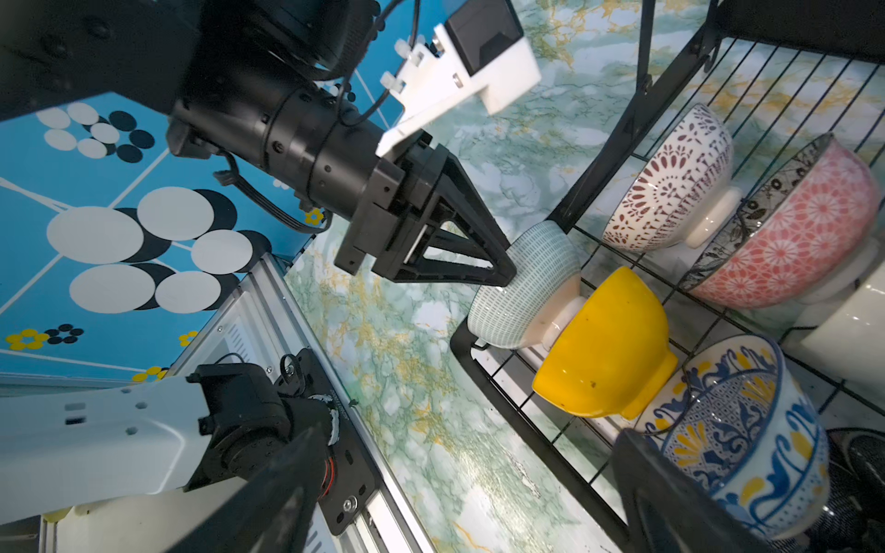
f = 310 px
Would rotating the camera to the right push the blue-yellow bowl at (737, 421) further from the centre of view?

no

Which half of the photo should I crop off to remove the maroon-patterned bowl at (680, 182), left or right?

right

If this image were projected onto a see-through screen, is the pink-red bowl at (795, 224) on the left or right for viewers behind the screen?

left

